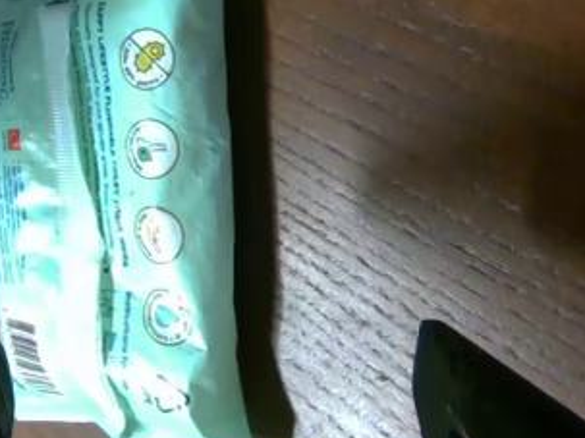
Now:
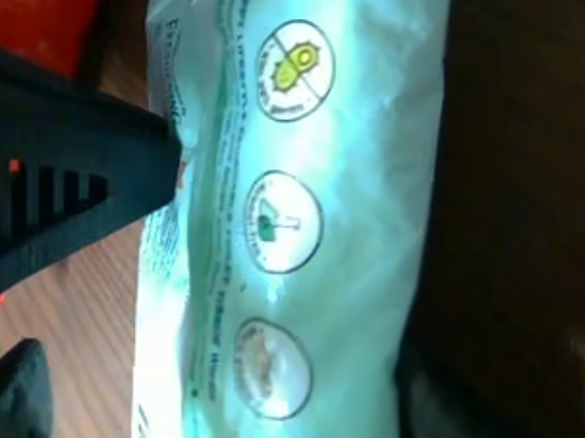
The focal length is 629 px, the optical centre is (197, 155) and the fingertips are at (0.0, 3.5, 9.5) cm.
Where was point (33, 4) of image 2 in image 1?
out of view
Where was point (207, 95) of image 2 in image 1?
[55, 76]
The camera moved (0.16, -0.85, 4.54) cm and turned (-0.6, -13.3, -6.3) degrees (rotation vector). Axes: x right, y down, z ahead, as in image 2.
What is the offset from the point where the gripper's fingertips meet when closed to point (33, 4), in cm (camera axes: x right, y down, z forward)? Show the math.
In image 1: out of view, so can't triangulate
Depth ≈ 15.2 cm
Right of the camera = (x − centre x) × depth ÷ focal length = (33 − 197) × 15.2 ÷ 629 = -4.0 cm
Down from the camera = (y − centre y) × depth ÷ focal length = (4 − 155) × 15.2 ÷ 629 = -3.6 cm
Offset = (right, down, depth) − fingertips = (-4.0, -3.6, 15.2) − (0.0, 3.5, 9.5) = (-4.0, -7.1, 5.7) cm
If I closed now, would that point be between the fingertips? no
